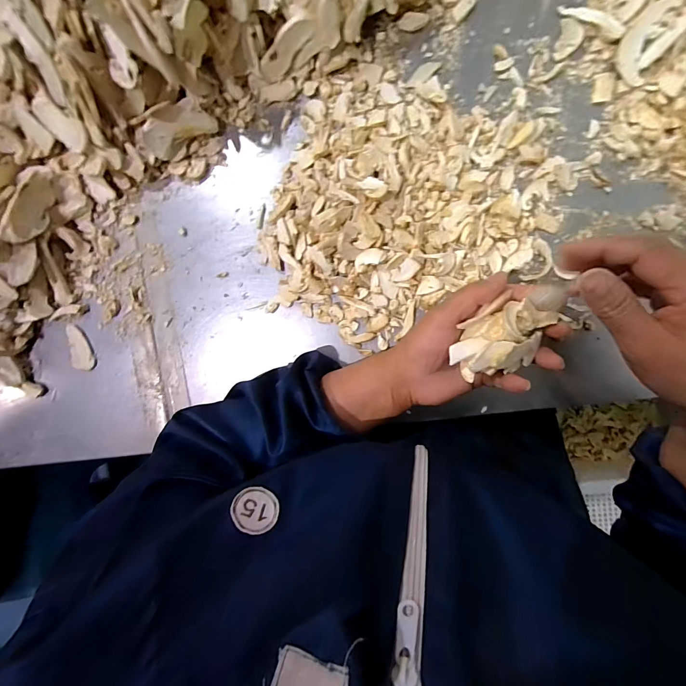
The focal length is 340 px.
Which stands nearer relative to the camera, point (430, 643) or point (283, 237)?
point (430, 643)

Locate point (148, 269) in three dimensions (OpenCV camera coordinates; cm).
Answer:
(-22.3, -8.5, 39.3)

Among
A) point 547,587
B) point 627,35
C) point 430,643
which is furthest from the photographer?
point 627,35

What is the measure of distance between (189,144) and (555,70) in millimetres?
369

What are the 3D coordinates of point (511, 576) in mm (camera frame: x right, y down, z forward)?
(96, 133, 195)

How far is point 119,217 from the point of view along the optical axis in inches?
15.36

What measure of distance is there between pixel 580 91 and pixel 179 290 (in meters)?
0.454

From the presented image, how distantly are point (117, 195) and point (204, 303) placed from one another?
155 mm

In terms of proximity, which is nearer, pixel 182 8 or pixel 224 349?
pixel 182 8

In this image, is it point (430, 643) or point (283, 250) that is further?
point (283, 250)

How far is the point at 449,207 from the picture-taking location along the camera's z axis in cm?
33.6

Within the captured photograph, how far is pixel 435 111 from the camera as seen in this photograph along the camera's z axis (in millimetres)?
335

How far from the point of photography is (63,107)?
336 mm

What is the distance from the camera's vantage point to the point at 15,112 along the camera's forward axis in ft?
1.154

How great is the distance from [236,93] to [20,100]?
8.39 inches

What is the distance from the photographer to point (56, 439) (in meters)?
0.429

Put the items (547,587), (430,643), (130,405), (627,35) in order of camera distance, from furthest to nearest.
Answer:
(130,405) > (627,35) > (547,587) > (430,643)

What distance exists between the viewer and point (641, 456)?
0.287m

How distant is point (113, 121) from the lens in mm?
341

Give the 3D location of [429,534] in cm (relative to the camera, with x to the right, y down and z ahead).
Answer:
(5.3, 11.6, 20.8)

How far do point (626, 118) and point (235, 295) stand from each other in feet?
1.362

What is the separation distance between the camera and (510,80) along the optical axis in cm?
33.0

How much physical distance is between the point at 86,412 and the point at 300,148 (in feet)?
1.294
